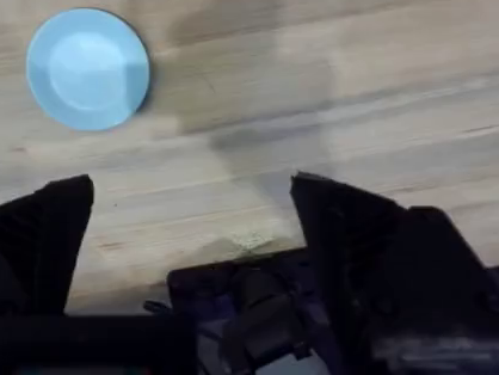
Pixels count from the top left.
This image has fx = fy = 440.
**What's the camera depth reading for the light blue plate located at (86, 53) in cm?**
41.1 centimetres

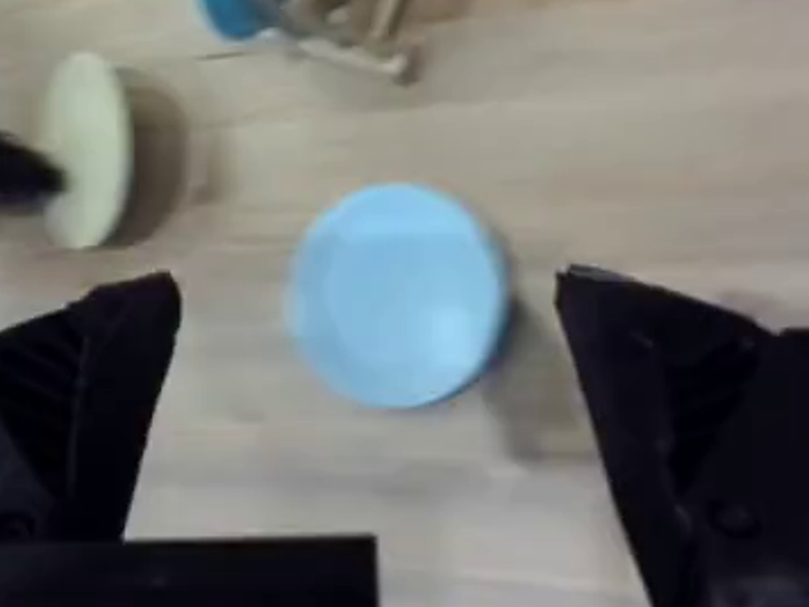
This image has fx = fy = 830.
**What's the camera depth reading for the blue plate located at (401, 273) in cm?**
42.5 centimetres

